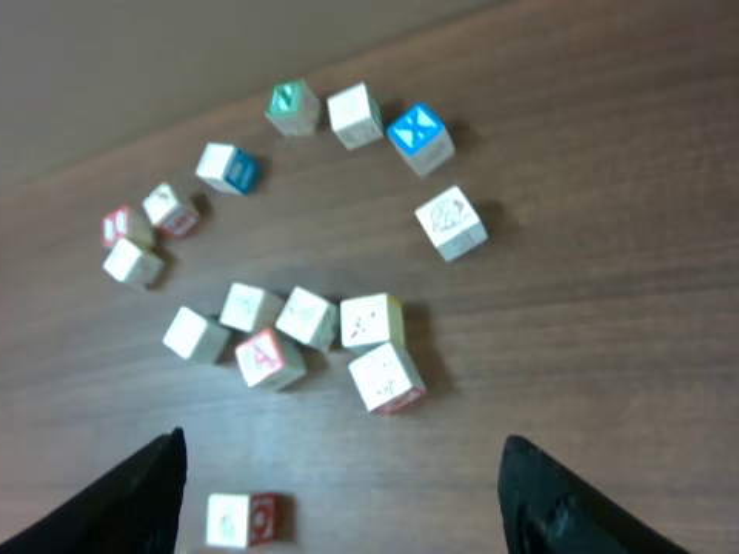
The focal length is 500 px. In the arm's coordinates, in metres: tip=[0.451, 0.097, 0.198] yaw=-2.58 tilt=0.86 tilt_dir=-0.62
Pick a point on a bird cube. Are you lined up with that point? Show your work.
Bird cube: at (447, 216)
Where the gripper would land, going straight down: (494, 459)
Gap right in the picture ≈ -0.012 m
Gap up in the picture ≈ 0.137 m
Picture right, in the arm's axes = (cos(yaw), sin(yaw)) = (cos(-2.58), sin(-2.58)) = (-0.846, -0.533)
Picture up, in the arm's axes = (-sin(yaw), cos(yaw)) = (0.533, -0.846)
Move = gap right × picture right + gap up × picture up = -0.012 × (-0.846, -0.533) + 0.137 × (0.533, -0.846) = (0.083, -0.110) m
Goal = tip + move = (0.451, 0.097) + (0.083, -0.110) = (0.534, -0.013) m
Length of the move = √(0.083² + (-0.110)²) = 0.138 m
Lined up (within 0.02 m)? 0.138 ≥ 0.02, so no
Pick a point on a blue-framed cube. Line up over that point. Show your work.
Blue-framed cube: at (228, 166)
Where the gripper would land, going straight down: (494, 459)
Gap right in the picture ≈ -0.183 m
Gap up in the picture ≈ 0.218 m
Picture right, in the arm's axes = (cos(yaw), sin(yaw)) = (cos(-2.58), sin(-2.58)) = (-0.846, -0.533)
Picture up, in the arm's axes = (-sin(yaw), cos(yaw)) = (0.533, -0.846)
Move = gap right × picture right + gap up × picture up = -0.183 × (-0.846, -0.533) + 0.218 × (0.533, -0.846) = (0.271, -0.087) m
Goal = tip + move = (0.451, 0.097) + (0.271, -0.087) = (0.722, 0.010) m
Length of the move = √(0.271² + (-0.087)²) = 0.285 m
Lined up before moving (within 0.02 m)? 0.285 ≥ 0.02, so no
